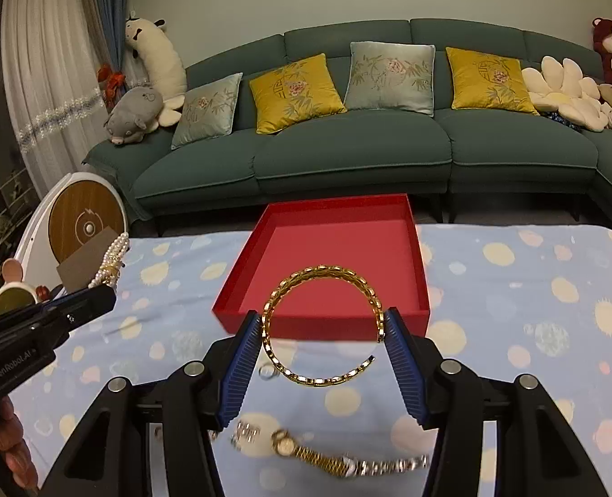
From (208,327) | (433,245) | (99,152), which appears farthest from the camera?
(99,152)

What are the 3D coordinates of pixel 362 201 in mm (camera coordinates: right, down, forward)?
(92, -76, 440)

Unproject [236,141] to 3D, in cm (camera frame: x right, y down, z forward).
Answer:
(-30.3, -45.8, 111.6)

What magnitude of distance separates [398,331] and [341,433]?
0.180 metres

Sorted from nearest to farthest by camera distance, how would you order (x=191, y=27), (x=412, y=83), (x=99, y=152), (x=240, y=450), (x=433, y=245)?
(x=240, y=450)
(x=433, y=245)
(x=412, y=83)
(x=99, y=152)
(x=191, y=27)

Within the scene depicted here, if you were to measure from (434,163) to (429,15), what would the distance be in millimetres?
1055

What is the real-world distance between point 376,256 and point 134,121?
134.5 cm

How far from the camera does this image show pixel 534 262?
11.70 inches

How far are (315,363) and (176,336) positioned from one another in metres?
0.198

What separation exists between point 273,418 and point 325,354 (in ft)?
0.294

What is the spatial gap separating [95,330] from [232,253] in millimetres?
298

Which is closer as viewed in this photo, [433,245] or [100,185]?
[433,245]

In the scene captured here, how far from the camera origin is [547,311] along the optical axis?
236 mm

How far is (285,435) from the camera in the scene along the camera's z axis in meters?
0.218

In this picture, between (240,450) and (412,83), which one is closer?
(240,450)

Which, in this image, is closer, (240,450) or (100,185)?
(240,450)

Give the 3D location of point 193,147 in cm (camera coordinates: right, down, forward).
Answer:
(-54.1, -47.6, 119.3)

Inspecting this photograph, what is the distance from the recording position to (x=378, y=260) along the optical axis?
384mm

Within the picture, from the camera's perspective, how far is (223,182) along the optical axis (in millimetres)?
1018

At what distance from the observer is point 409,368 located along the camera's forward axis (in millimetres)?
78

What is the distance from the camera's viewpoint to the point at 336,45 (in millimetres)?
1174

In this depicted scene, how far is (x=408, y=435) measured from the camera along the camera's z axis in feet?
0.633

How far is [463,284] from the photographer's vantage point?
31.2cm
